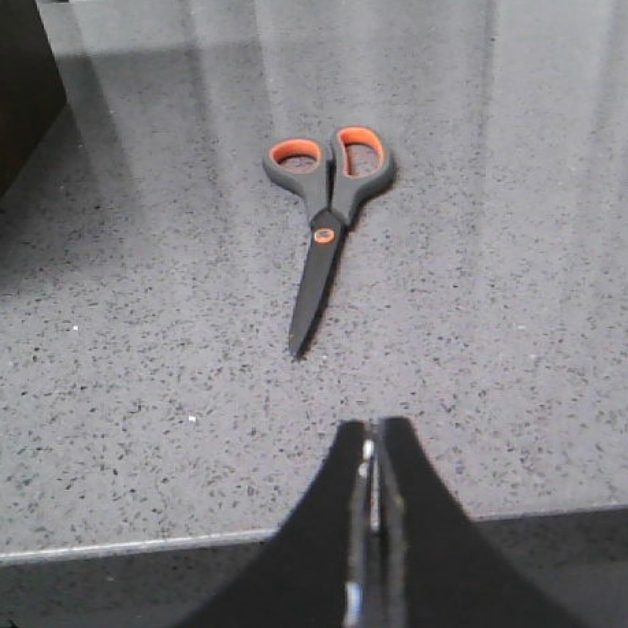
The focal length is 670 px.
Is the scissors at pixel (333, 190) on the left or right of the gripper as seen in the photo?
Left.

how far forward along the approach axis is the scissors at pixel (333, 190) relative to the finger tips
Approx. 27.9 centimetres.

